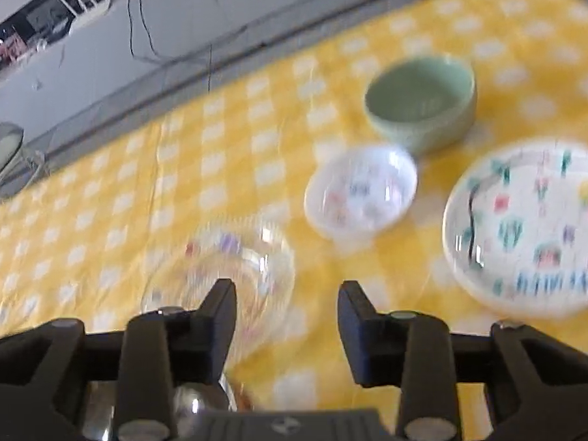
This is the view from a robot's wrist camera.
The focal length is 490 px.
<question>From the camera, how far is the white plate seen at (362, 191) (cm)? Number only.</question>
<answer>39.2</answer>
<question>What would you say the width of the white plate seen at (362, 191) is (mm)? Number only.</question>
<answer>92</answer>
